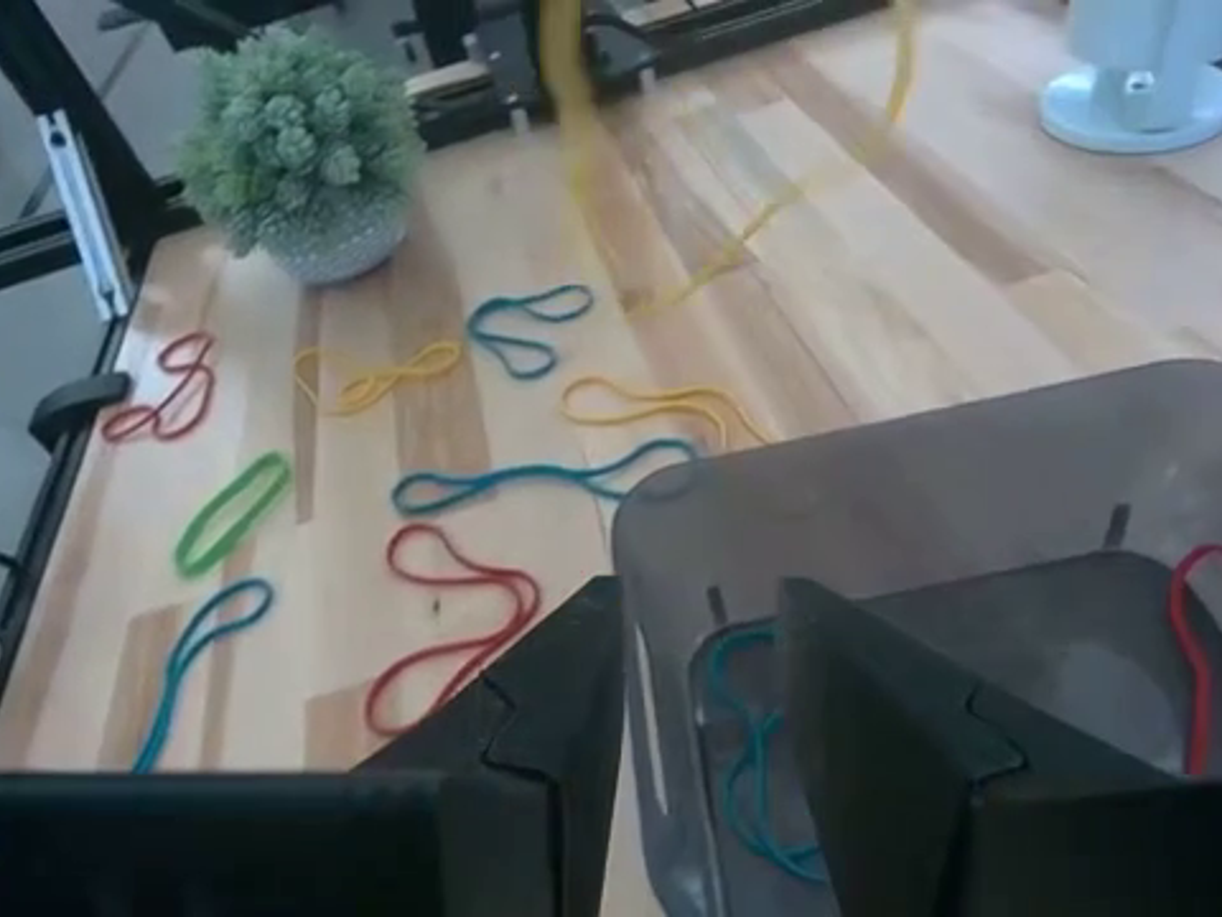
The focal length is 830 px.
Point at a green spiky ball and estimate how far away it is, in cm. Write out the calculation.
Location: (304, 128)
Opposite edges: (185, 135), (416, 174)
Size in pixels = sqrt((416 - 185)^2 + (174 - 135)^2) = 234 px
Real size: about 13.0 cm
Distance from the camera = focal length * real size / size in pixels = 830 * 13.0 / 234 = 46.1 cm
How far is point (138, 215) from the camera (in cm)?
64.0
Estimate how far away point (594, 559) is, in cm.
34.7
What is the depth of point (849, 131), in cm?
54.9
